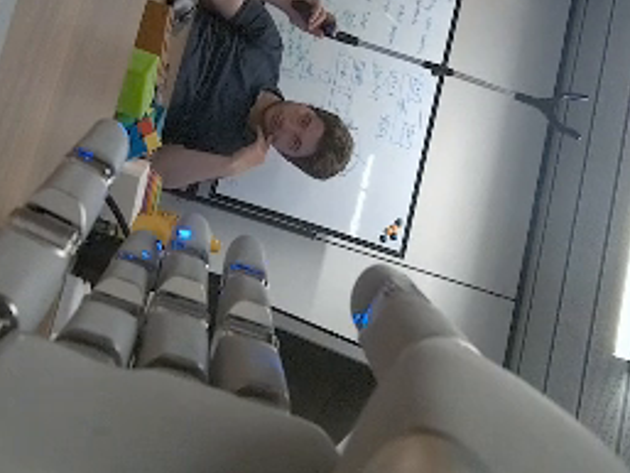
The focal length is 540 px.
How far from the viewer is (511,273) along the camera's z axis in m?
2.448

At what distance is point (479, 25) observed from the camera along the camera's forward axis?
243.2cm

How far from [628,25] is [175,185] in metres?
1.831

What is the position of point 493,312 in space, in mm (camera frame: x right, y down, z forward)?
(768, 308, 2427)

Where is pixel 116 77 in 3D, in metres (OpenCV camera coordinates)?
(-0.174, -0.128, 0.462)

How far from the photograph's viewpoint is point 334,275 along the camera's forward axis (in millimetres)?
2277

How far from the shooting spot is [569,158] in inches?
92.53

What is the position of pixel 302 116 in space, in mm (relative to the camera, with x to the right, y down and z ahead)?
(-45, -332, 1630)

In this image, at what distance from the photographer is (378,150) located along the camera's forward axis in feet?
6.956

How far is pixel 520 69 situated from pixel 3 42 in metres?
2.532

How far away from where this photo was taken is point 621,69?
2.168m

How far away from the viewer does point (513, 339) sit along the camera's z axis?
2405 mm

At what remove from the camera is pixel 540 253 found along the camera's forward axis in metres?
2.377

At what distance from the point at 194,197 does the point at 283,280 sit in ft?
1.688

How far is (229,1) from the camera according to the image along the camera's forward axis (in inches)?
57.25
